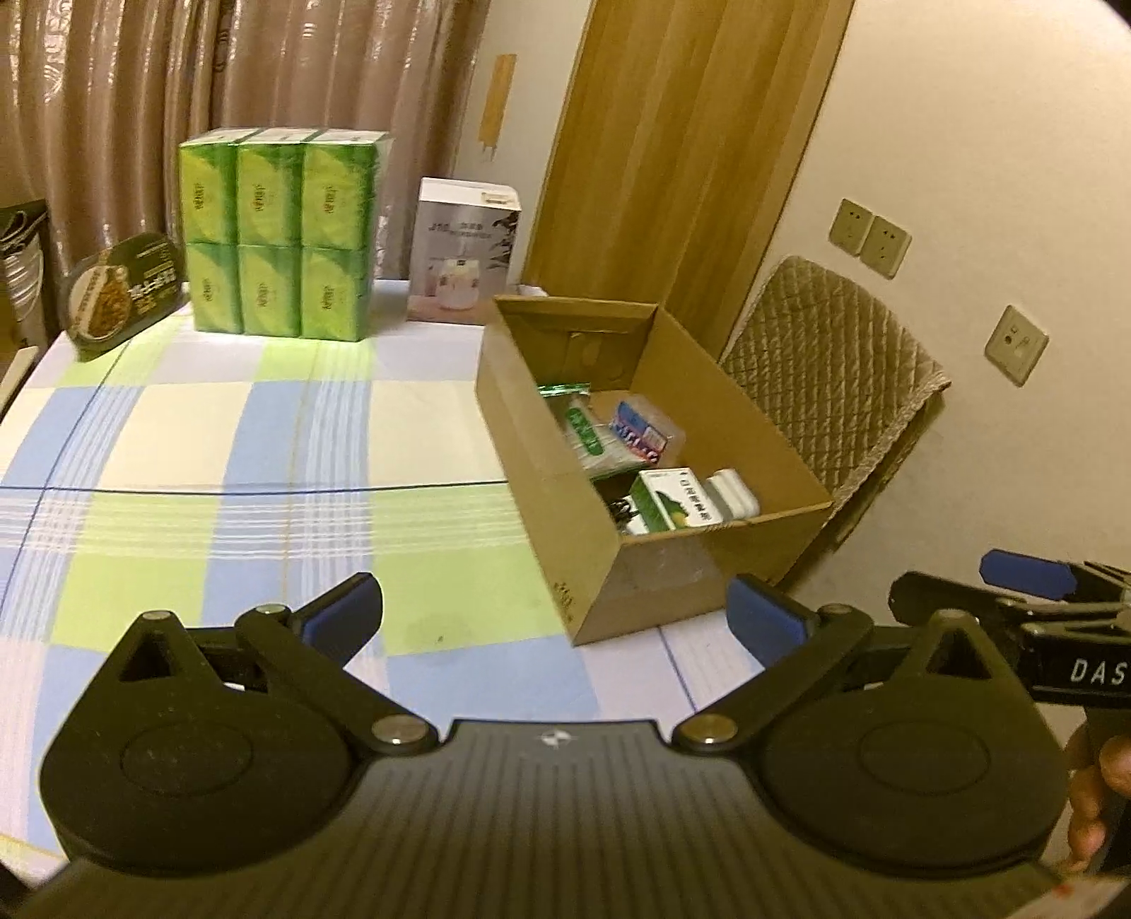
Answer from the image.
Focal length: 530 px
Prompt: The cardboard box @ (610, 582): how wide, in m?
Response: The real width of the cardboard box @ (610, 582) is roughly 0.234 metres.

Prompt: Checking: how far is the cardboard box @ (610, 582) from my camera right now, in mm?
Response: The z-distance from the camera to the cardboard box @ (610, 582) is 325 millimetres.

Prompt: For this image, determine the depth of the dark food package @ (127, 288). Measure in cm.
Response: The camera is separated from the dark food package @ (127, 288) by 48.4 centimetres.

